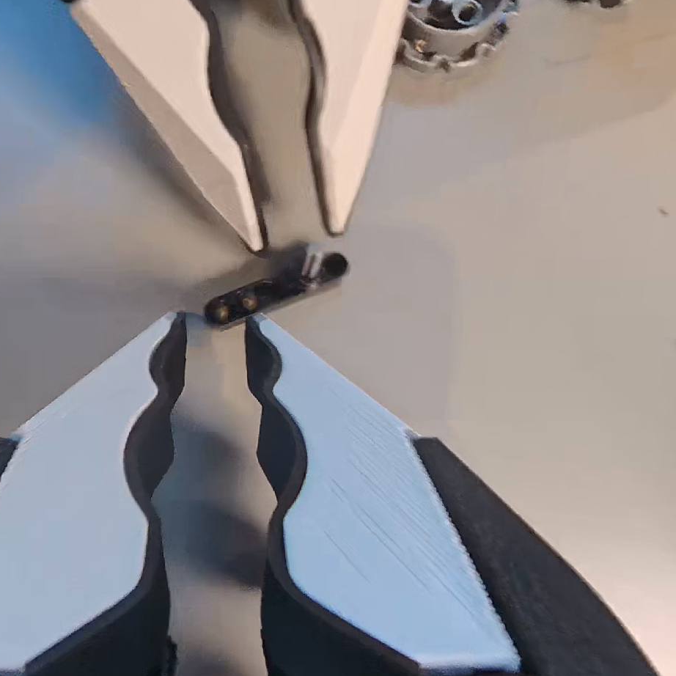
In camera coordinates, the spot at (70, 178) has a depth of 15.9 cm.
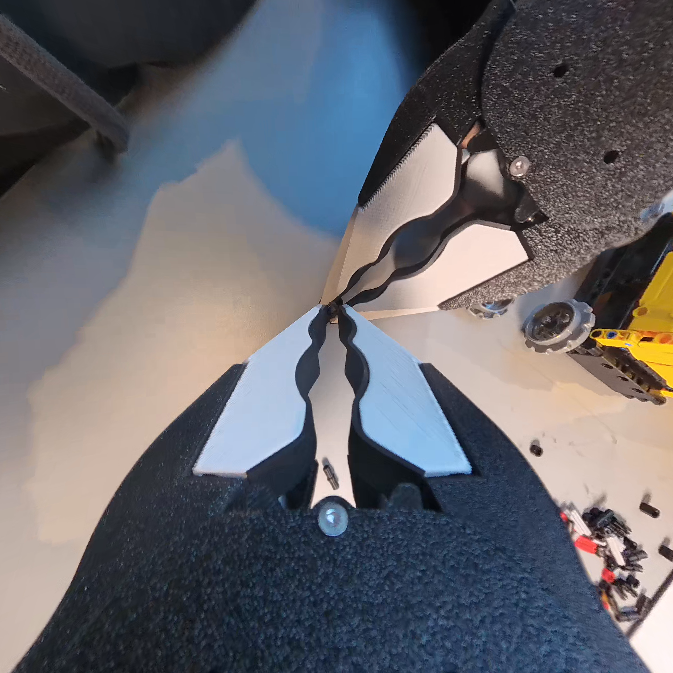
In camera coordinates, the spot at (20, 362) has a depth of 16.7 cm.
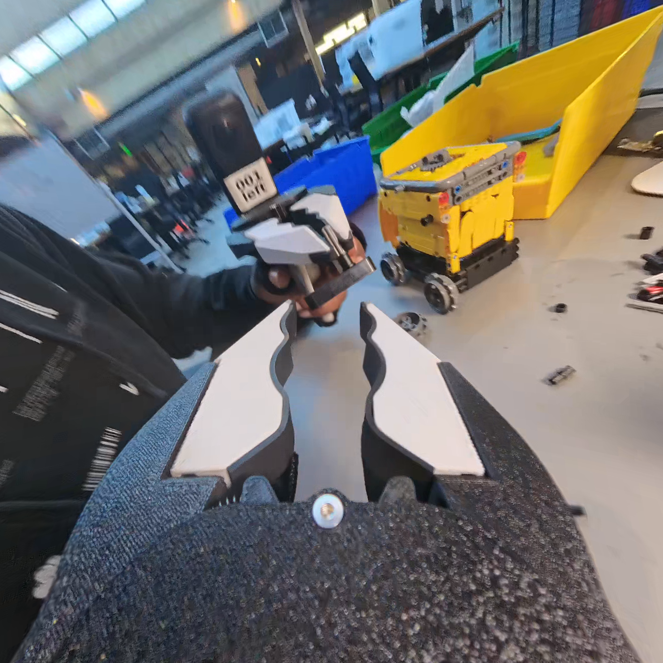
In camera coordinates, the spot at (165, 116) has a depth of 473.9 cm.
